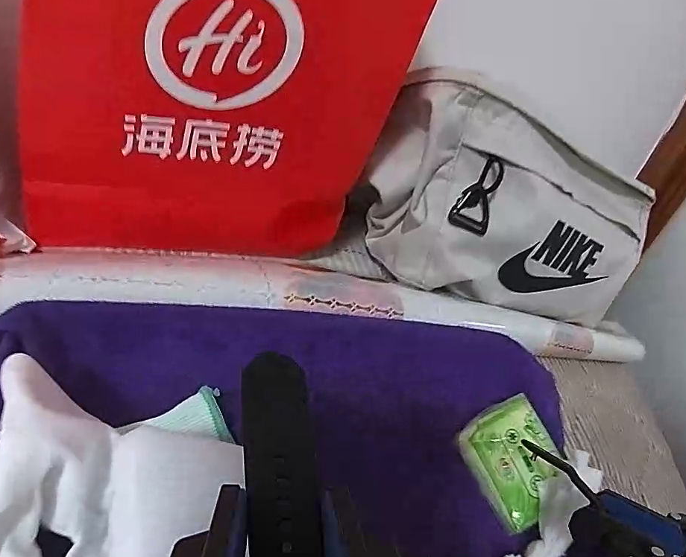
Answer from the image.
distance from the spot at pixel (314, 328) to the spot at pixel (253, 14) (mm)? 183 mm
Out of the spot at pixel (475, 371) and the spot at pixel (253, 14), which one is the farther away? the spot at pixel (475, 371)
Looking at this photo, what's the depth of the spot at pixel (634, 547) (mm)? 144 mm
